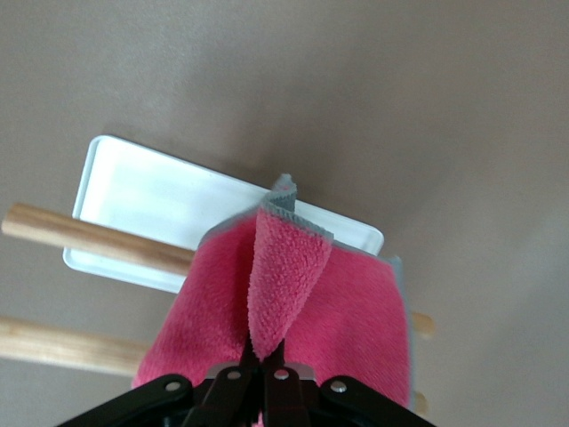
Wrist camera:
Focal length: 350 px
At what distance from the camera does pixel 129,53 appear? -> 22.9 centimetres.
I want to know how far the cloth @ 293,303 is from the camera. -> 13.8 centimetres.
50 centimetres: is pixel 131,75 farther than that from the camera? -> No.
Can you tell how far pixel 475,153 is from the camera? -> 30.3 centimetres.
